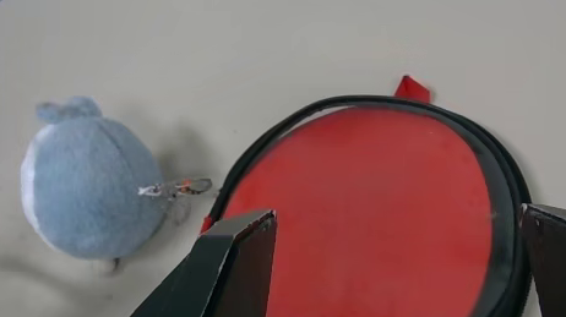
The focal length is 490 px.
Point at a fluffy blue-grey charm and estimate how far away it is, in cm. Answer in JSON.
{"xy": [85, 168], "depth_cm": 25.3}
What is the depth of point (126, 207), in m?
0.264
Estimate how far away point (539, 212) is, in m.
0.096
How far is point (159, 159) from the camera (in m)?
0.325
